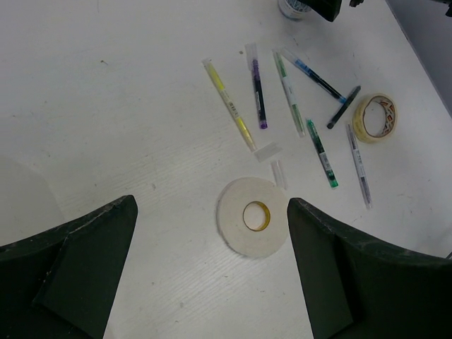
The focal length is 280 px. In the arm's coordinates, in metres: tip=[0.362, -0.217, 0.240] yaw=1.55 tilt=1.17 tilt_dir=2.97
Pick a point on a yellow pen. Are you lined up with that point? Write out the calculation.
Yellow pen: pixel (212, 73)
Going straight down, the gripper lands at: (159, 227)
Offset right in the image ≈ 0.063 m
Offset up in the image ≈ 0.225 m
Image right, in the arm's axes = (cos(yaw), sin(yaw)) = (cos(1.55), sin(1.55)) = (0.021, 1.000)
Image up, in the arm's axes = (-sin(yaw), cos(yaw)) = (-1.000, 0.021)
Move = offset right * image right + offset up * image up = 0.063 * (0.021, 1.000) + 0.225 * (-1.000, 0.021) = (-0.224, 0.068) m
Goal = tip + move = (0.362, -0.217) + (-0.224, 0.068) = (0.138, -0.149) m
Length of the move = sqrt((-0.224)^2 + 0.068^2) = 0.234 m
Lined up (within 0.02 m)? 0.234 >= 0.02, so no
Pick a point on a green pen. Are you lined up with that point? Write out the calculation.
Green pen: pixel (314, 135)
Going straight down, the gripper lands at: (159, 227)
Offset right in the image ≈ 0.238 m
Offset up in the image ≈ 0.151 m
Image right, in the arm's axes = (cos(yaw), sin(yaw)) = (cos(1.55), sin(1.55)) = (0.021, 1.000)
Image up, in the arm's axes = (-sin(yaw), cos(yaw)) = (-1.000, 0.021)
Move = offset right * image right + offset up * image up = 0.238 * (0.021, 1.000) + 0.151 * (-1.000, 0.021) = (-0.146, 0.241) m
Goal = tip + move = (0.362, -0.217) + (-0.146, 0.241) = (0.216, 0.024) m
Length of the move = sqrt((-0.146)^2 + 0.241^2) = 0.282 m
Lined up (within 0.02 m)? 0.282 >= 0.02, so no
